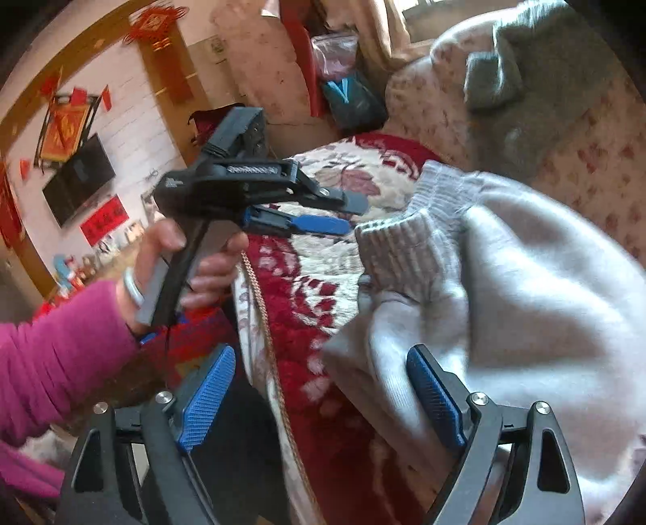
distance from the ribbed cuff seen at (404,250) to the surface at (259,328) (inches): 11.7
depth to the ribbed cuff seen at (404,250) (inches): 4.9
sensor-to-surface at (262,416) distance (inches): 9.3
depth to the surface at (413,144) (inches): 21.3
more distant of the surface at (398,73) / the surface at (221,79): surface at (221,79)
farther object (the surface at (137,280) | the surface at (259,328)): surface at (259,328)
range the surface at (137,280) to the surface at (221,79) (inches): 70.0
